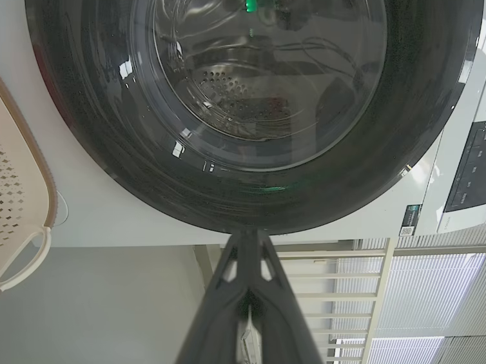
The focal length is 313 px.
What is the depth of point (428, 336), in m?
2.210
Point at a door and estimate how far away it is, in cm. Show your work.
Location: (103, 140)
Endpoints: (55, 96), (458, 96)
Span in the image = 458 - 55 = 403 px
Real span ≈ 45.0 cm
Depth = focal length × real span / span in the image = 313 × 45.0 / 403 = 35.0 cm
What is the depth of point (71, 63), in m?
0.335
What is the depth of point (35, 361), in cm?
55.2
